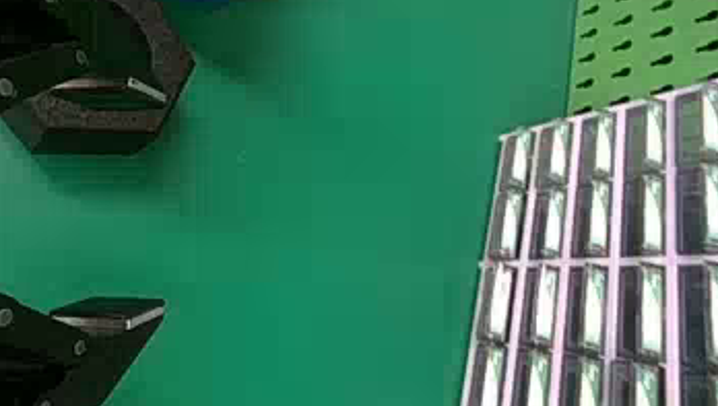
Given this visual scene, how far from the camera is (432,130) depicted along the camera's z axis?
45.3cm

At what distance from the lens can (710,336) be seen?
30.6 centimetres

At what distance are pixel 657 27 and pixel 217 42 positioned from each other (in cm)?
61.9

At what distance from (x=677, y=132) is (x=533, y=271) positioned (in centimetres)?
17.3

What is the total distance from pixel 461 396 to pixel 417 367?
71mm

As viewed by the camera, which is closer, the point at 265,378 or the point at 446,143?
the point at 265,378

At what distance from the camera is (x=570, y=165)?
0.448 m

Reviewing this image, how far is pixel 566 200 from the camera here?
0.434 metres

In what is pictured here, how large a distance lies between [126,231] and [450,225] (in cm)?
30.7

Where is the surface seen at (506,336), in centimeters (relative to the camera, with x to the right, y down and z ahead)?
(13.9, 12.6, 41.8)

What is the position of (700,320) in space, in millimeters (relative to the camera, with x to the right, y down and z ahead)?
(246, 85, 320)

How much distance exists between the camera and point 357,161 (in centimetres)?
38.1

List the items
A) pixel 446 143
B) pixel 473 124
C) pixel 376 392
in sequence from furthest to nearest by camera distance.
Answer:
pixel 473 124 → pixel 446 143 → pixel 376 392

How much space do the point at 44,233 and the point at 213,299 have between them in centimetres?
10.1

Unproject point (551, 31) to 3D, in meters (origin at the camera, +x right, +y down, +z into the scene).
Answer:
(0.293, -0.260, 0.675)

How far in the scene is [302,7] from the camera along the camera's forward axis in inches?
14.02

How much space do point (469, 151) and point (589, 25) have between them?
15.69 inches

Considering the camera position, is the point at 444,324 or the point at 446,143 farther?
the point at 446,143

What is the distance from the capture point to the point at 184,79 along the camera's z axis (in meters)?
0.244

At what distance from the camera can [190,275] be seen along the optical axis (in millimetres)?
275

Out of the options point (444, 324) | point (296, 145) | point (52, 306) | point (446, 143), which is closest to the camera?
point (52, 306)

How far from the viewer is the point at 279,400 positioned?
311 millimetres

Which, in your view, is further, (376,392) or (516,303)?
(516,303)
